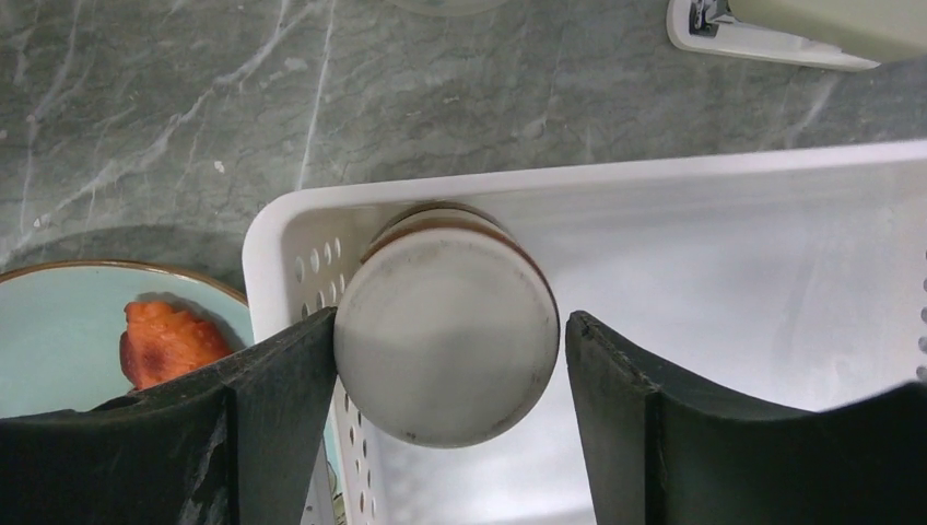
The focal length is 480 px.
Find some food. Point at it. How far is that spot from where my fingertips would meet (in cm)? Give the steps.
Where the fingertips would meet: at (453, 320), depth ≈ 14.9 cm
Food: at (172, 343), depth ≈ 18.5 cm
Ahead = object depth − fingertip depth = 18.5 − 14.9 = 3.6 cm
Right of the fingertips ≈ -11.3 cm
Down from the fingertips ≈ 1.4 cm
Distance = √(ahead² + right² + down²) = √(3.6² + (-11.3)² + 1.4²) = 11.9 cm
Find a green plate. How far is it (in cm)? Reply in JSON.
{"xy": [62, 298], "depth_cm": 18.9}
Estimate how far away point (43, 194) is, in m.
0.197
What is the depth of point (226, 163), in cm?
20.3
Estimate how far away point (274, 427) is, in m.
0.100
